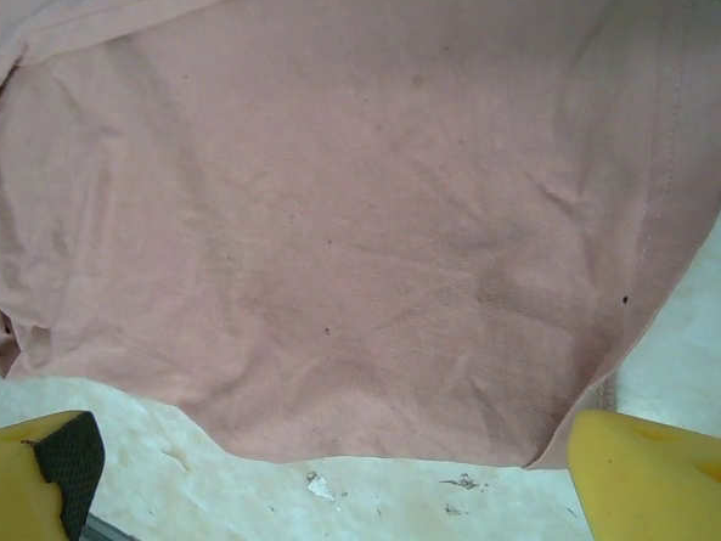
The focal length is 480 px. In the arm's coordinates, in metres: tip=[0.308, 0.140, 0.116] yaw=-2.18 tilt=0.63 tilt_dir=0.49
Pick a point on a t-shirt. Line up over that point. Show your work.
T-shirt: at (332, 201)
Where the gripper would land: (485, 307)
Offset right in the picture ≈ -0.065 m
Offset up in the picture ≈ 0.037 m
Picture right, in the arm's axes = (cos(yaw), sin(yaw)) = (cos(-2.18), sin(-2.18)) = (-0.572, -0.820)
Picture up, in the arm's axes = (-sin(yaw), cos(yaw)) = (0.820, -0.572)
Move = offset right · picture right + offset up · picture up = -0.065 · (-0.572, -0.820) + 0.037 · (0.820, -0.572) = (0.068, 0.032) m
Target = tip + move = (0.308, 0.140) + (0.068, 0.032) = (0.376, 0.172) m
Length of the move = √(0.068² + 0.032²) = 0.075 m
Lined up before the move (within 0.02 m)? 0.075 ≥ 0.02, so no
